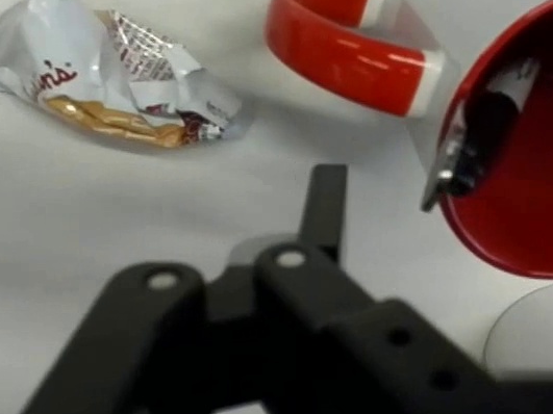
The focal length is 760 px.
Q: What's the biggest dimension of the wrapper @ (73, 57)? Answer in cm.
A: 7.1
